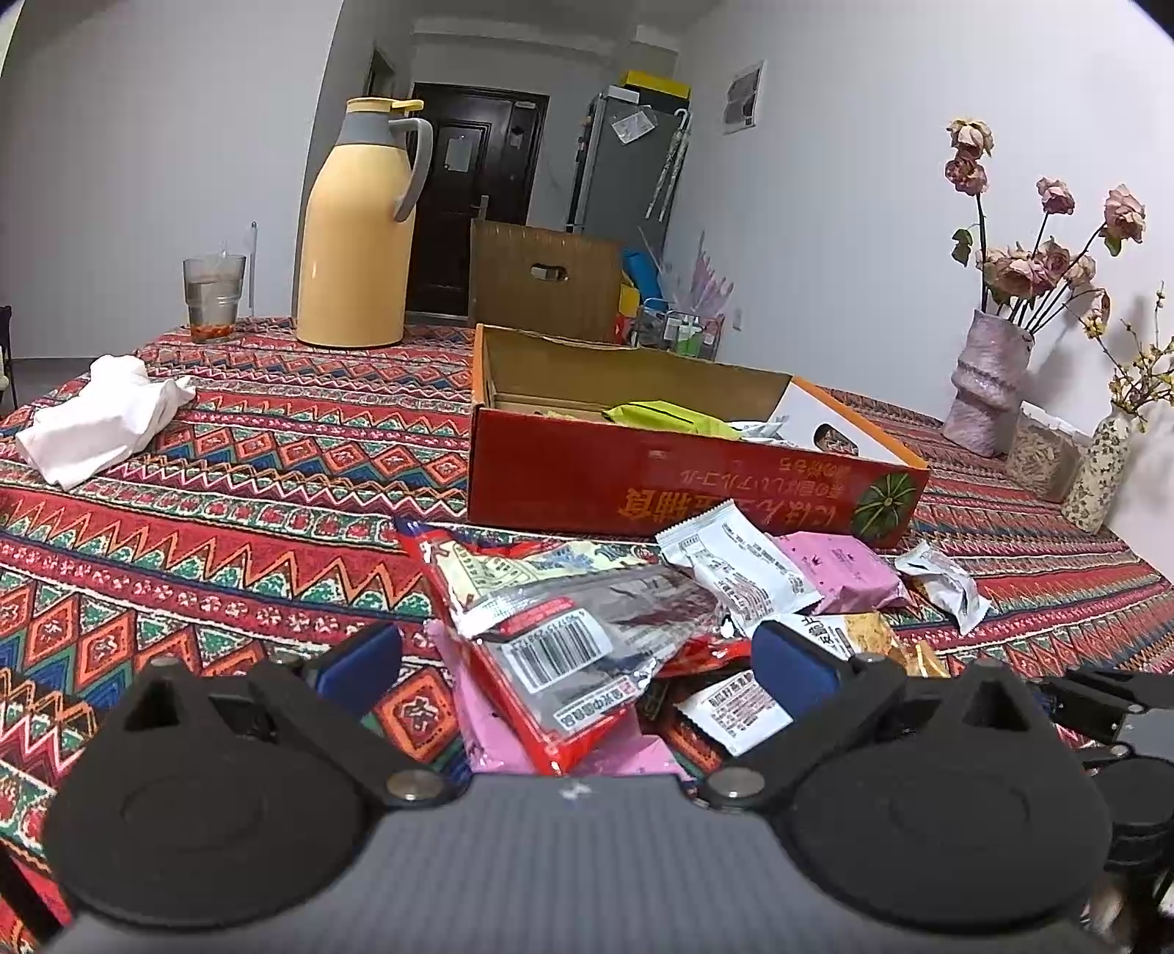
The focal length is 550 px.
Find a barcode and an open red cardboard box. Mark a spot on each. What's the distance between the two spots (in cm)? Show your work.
Barcode: at (565, 646), depth: about 16.6 cm
Open red cardboard box: at (660, 483), depth: about 31.1 cm
Difference in the image plane: about 7.3 cm
Depth difference = 31.1 - 16.6 = 14.5 cm
Straight-line distance = sqrt(difference in the image plane^2 + depth difference^2) = sqrt(7.3^2 + 14.5^2) = 16.2 cm
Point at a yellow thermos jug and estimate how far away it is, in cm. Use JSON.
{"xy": [360, 235], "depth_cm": 54.4}
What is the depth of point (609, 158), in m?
2.727
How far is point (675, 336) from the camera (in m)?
2.156
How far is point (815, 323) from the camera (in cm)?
152.9
